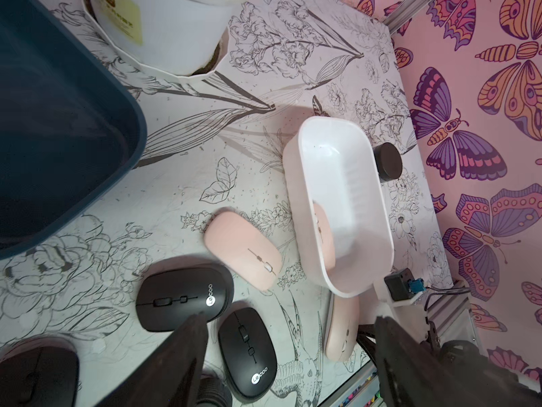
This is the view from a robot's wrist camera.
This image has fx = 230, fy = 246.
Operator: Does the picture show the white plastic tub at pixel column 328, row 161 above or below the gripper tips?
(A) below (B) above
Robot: B
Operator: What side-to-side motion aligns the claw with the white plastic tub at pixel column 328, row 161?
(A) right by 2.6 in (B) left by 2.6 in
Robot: A
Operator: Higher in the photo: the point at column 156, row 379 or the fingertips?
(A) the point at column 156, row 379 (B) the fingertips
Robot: B
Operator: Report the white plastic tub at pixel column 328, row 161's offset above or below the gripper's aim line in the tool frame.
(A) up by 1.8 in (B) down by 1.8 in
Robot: B
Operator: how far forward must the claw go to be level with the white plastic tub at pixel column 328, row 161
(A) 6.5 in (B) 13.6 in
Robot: B
